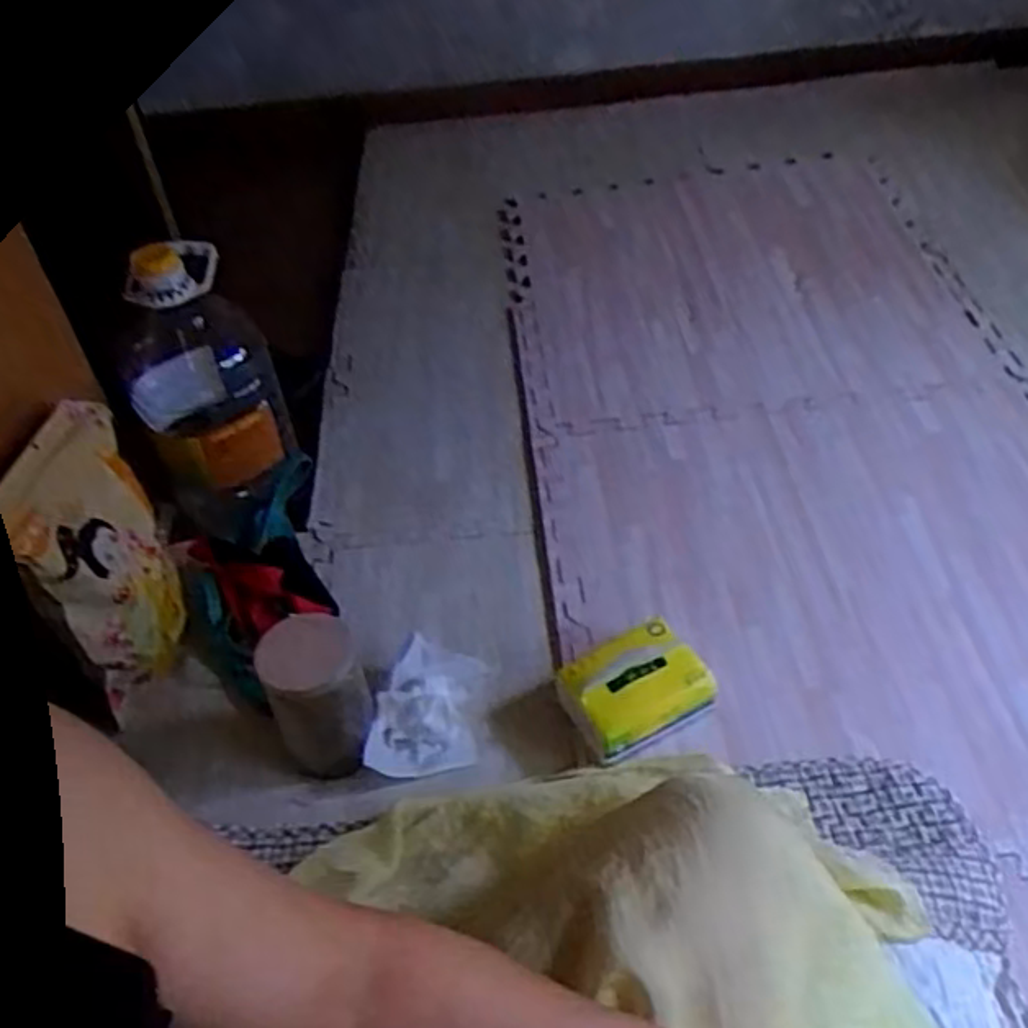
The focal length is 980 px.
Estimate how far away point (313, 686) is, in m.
0.808
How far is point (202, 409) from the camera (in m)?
0.974
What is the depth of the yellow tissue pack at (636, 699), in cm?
86.6
